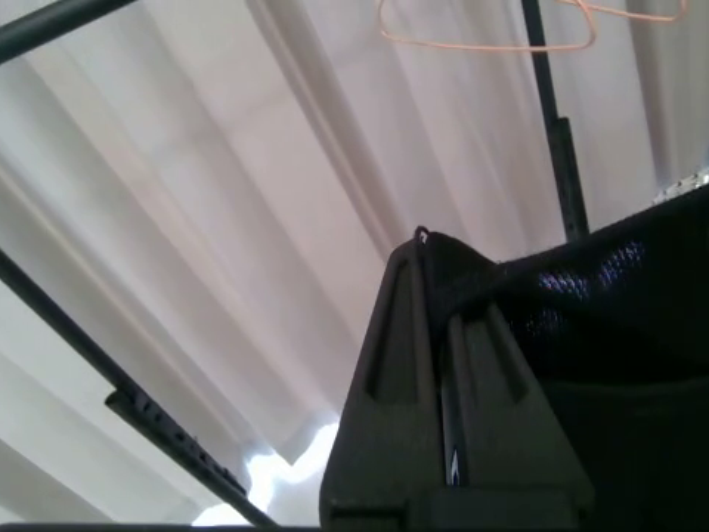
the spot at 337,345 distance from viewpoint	133.8 centimeters.
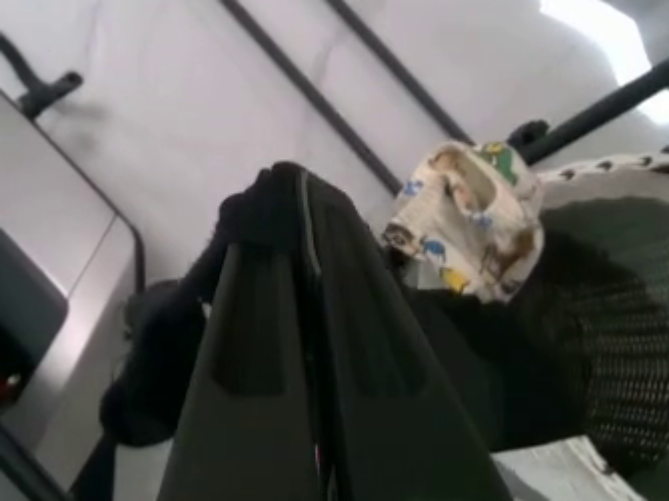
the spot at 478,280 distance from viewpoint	47.6 centimeters.
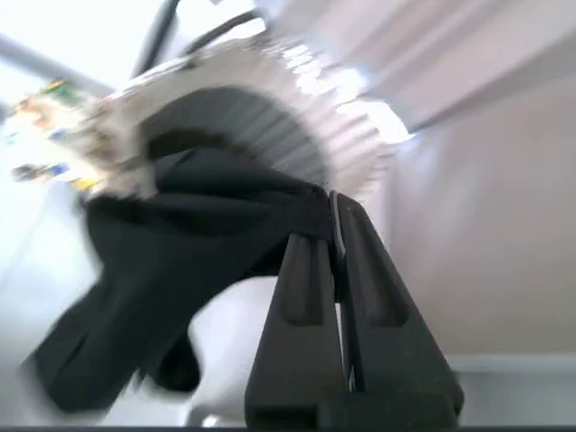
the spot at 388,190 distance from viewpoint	137.5 centimeters.
